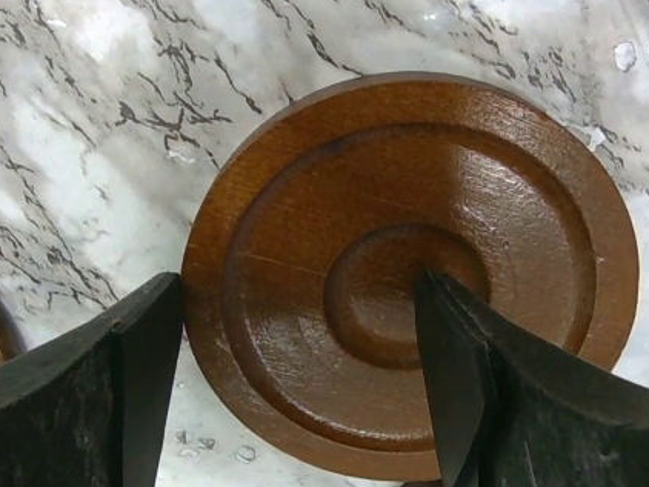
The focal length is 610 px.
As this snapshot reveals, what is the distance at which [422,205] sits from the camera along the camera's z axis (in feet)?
0.457

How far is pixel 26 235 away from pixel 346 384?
9.0 cm

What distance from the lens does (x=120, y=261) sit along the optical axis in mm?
155

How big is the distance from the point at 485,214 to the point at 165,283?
0.244ft

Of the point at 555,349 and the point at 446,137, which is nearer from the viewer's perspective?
the point at 555,349

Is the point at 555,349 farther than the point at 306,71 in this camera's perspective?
No

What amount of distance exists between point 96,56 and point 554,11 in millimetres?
102

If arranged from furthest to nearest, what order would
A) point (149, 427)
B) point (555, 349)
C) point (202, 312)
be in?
point (202, 312) → point (149, 427) → point (555, 349)

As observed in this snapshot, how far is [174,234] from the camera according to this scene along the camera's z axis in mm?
152

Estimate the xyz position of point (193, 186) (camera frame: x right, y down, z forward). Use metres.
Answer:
(-0.032, -0.014, 0.146)

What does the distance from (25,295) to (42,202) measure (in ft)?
0.093

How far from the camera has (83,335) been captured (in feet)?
0.336

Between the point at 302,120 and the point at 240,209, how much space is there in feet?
0.082

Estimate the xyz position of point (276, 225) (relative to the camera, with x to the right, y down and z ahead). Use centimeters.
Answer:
(-1.1, -0.4, 14.1)

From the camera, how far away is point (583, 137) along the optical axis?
0.139 meters

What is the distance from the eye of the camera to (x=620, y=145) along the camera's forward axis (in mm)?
140

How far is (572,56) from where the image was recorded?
132mm

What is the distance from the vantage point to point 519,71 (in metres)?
0.133

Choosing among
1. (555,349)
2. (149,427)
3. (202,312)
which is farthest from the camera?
(202,312)

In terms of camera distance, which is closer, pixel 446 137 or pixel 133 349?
pixel 133 349

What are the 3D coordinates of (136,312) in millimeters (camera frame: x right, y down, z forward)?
(-35, 13, 114)

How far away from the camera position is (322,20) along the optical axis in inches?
5.09

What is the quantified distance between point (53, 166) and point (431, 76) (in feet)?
0.301
